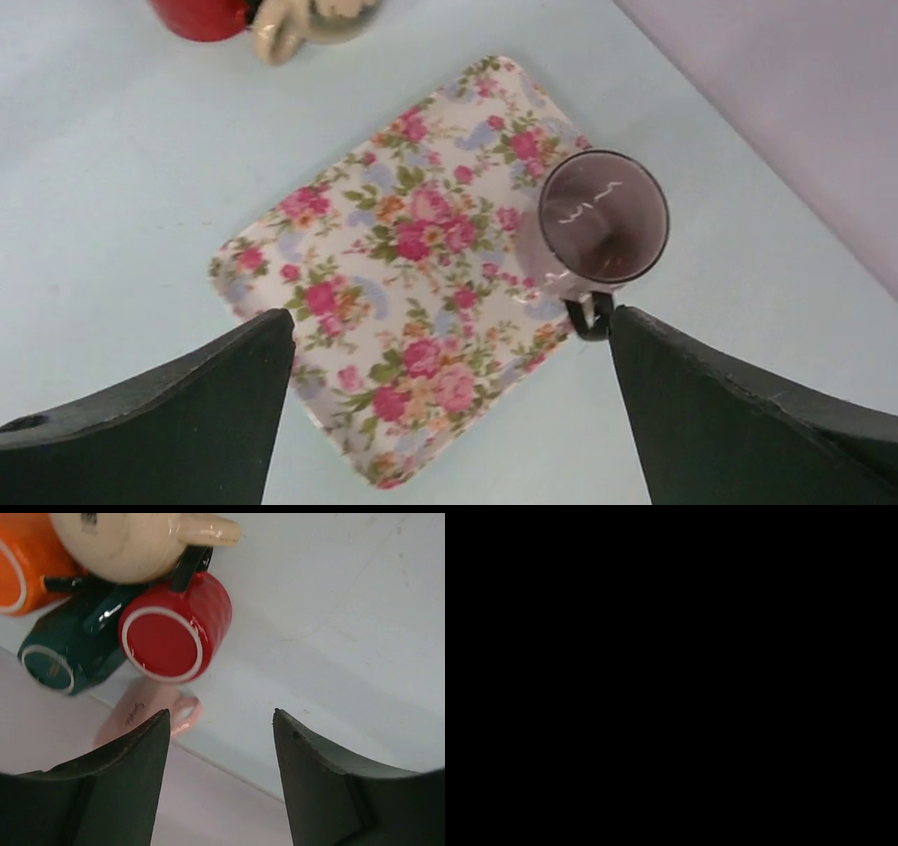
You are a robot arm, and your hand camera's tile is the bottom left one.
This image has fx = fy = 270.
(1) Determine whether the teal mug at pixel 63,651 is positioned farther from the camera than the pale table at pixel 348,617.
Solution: No
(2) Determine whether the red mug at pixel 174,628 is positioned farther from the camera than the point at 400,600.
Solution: No
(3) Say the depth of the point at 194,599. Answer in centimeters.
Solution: Roughly 21.5cm
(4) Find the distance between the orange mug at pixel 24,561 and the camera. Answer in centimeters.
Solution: Roughly 20.4cm
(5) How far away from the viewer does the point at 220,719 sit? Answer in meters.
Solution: Roughly 0.378m
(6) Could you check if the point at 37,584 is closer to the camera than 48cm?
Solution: Yes
